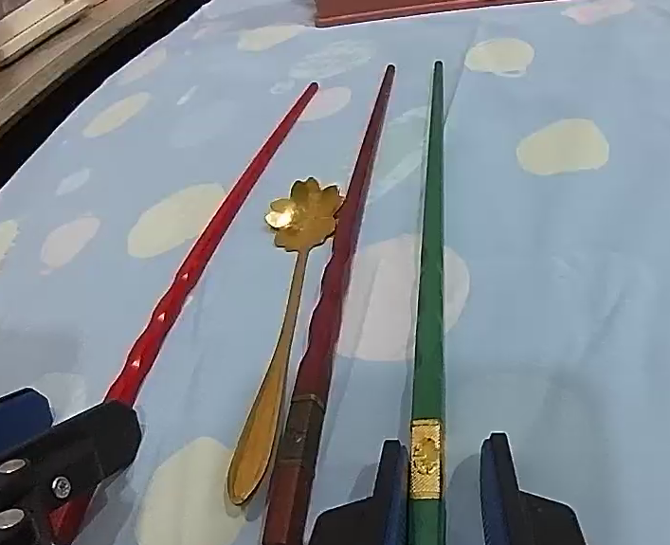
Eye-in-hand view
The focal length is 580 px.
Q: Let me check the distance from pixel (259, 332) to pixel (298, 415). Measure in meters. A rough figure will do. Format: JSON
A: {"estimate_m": 0.04}
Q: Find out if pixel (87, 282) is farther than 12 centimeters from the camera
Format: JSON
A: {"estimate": true}
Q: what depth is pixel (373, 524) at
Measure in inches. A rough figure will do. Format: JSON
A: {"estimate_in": 4}
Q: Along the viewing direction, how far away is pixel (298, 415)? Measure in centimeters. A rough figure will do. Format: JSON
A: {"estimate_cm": 14}
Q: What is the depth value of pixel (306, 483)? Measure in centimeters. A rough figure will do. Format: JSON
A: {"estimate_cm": 13}
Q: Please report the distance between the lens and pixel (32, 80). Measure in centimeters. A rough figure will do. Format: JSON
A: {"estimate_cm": 44}
